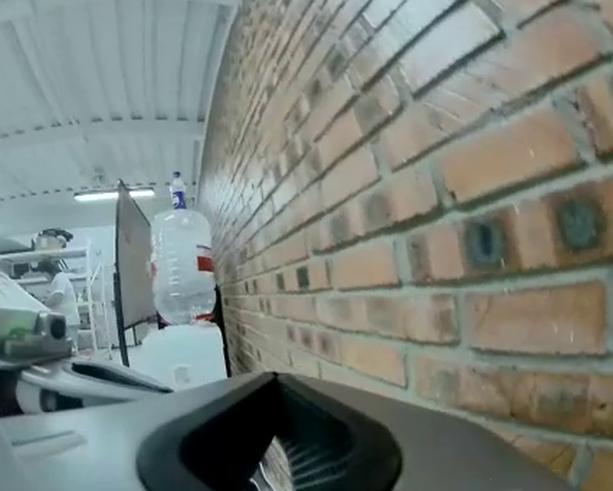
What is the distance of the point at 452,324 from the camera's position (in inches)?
6.81

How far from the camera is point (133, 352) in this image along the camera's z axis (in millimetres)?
2792

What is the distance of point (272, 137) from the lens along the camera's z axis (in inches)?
19.37

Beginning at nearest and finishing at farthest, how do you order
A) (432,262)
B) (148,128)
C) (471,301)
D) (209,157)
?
(471,301)
(432,262)
(209,157)
(148,128)

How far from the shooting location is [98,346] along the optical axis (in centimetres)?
223.9

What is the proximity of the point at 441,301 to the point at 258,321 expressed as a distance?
58.1cm

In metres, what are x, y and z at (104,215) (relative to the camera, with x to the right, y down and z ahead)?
(-3.418, -0.622, 2.808)

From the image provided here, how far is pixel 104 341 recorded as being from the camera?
242.6cm

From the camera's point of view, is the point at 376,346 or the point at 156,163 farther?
the point at 156,163

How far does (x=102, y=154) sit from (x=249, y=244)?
9.712 ft

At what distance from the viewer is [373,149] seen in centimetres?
25.0

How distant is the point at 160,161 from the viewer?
2.580 metres

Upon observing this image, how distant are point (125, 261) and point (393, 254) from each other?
4.546 feet

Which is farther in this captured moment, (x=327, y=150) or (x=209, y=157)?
(x=209, y=157)

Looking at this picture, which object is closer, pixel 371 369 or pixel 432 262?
pixel 432 262

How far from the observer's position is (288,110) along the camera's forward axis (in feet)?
1.376

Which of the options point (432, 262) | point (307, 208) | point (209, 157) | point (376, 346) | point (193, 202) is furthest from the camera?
point (193, 202)

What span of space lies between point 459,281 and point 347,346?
0.613 feet

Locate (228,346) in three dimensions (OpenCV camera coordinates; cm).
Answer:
(-49.9, 64.8, 124.3)

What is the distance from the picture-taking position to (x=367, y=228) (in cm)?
26.3

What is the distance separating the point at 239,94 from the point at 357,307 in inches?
34.56

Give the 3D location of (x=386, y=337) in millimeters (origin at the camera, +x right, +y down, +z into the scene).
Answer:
(96, 106, 238)

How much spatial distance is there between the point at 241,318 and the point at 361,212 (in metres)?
0.772
